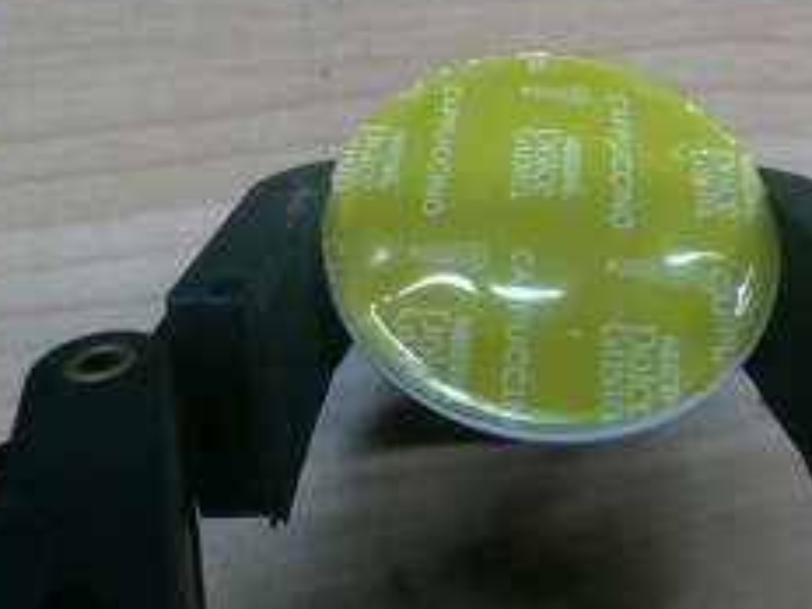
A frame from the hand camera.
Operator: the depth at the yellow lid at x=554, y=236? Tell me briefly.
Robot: Somewhere near 8.8 cm.
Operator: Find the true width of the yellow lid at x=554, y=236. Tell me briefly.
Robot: About 5.3 cm across.
